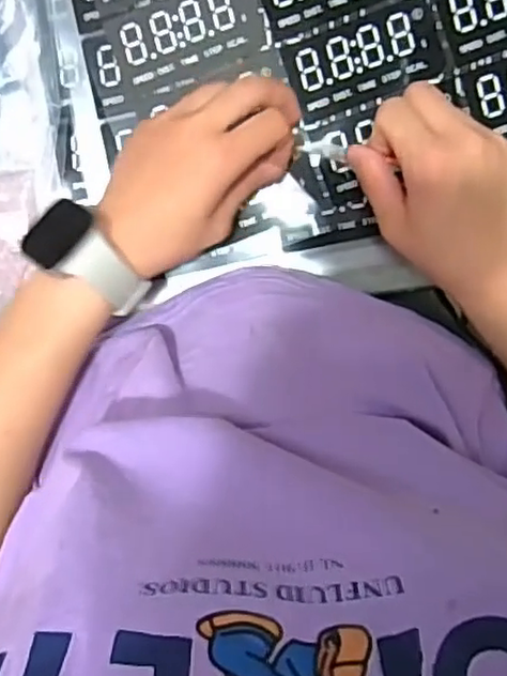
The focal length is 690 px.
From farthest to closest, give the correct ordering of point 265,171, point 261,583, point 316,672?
point 265,171 > point 261,583 > point 316,672

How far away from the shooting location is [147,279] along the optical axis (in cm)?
36.5

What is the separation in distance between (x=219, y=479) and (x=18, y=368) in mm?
138

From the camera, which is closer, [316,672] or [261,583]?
[316,672]

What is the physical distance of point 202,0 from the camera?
40.1cm

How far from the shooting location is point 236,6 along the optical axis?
40.1 centimetres

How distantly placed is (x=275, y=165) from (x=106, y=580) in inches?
10.08

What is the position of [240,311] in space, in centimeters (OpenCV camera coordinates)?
(-0.7, -1.5, 36.3)

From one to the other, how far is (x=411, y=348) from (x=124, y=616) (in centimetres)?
19.8

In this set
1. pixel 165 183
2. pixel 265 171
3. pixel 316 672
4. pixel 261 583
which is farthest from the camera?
pixel 265 171

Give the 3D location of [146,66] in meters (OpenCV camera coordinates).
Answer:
(-0.066, -0.166, 0.408)

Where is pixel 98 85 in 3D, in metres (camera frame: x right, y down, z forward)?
(-0.096, -0.157, 0.414)

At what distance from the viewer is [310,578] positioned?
8.42 inches

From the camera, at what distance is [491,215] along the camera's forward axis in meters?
0.35

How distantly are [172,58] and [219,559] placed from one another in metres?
0.31

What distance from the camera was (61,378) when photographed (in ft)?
1.13

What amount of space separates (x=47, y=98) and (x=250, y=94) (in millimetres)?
138

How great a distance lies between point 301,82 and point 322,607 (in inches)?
12.11

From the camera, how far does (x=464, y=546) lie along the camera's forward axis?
0.23 metres

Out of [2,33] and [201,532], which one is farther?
[2,33]

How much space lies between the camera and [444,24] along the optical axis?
39.8 centimetres

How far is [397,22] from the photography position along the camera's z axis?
0.40 m
